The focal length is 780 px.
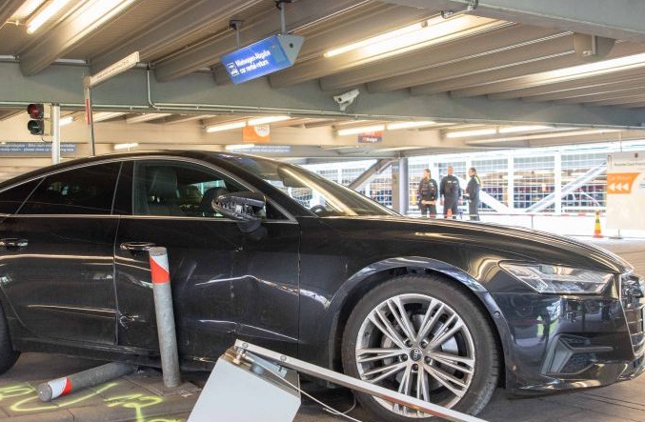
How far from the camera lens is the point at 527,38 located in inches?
389

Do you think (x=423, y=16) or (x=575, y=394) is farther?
(x=423, y=16)

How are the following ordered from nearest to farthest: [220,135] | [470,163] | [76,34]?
1. [76,34]
2. [220,135]
3. [470,163]

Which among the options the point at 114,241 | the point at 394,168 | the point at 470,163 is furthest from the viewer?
the point at 470,163

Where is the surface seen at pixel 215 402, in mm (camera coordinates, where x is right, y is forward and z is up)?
(-466, 3360, -835)

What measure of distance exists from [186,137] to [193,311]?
15802mm

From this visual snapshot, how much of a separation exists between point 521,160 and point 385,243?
120 feet

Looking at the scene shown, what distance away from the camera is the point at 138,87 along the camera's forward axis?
1147 centimetres

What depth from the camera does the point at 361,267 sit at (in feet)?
13.9

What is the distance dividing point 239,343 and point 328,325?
0.85 meters

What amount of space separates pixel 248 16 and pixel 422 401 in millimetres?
6508

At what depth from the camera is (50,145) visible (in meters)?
18.8

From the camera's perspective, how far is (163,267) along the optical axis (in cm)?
444

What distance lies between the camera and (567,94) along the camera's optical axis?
15.5 meters

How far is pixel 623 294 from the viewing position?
4.21 m

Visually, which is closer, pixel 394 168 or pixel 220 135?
pixel 220 135

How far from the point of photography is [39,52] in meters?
9.56

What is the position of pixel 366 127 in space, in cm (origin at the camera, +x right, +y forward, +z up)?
(116, 2117, 227)

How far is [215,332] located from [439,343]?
1282mm

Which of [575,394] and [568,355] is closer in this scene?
[568,355]

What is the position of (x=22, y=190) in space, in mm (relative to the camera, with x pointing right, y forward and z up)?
(-2150, 5427, 151)

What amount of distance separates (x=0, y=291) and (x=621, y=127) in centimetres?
1611

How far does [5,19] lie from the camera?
7.47 metres
